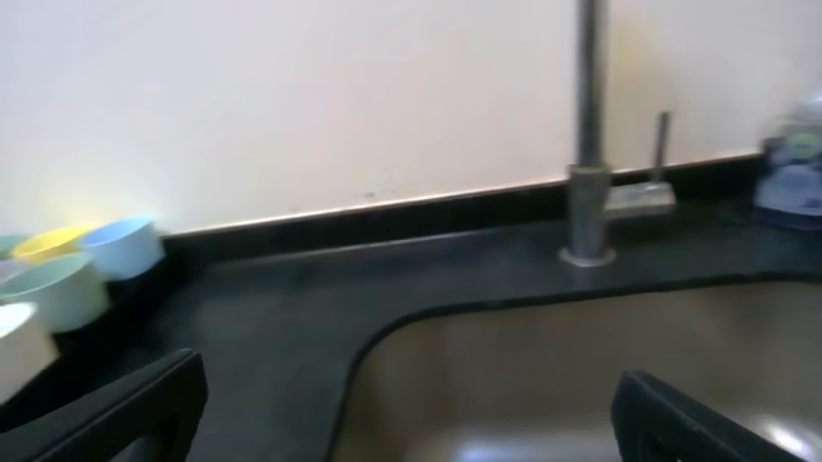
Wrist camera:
Q: Along the direction of approach, how far does the faucet lie ahead of the tips in metres? Answer in a sentence.
A: For the fingertips to be even with the faucet, the arm must advance 0.275m.
Q: In the direction the fingers point, how far is the green cup @ (61,284) ahead of the jaws in metres? Answer in a sentence.
A: Projected onto the approach axis, the distance from the fingertips to the green cup @ (61,284) comes to 0.239m.
Q: How far should you strafe to line up with the faucet in metres? Answer in a sentence.
A: For the fingers to line up with the faucet, the hand should shift 0.164m to the right.
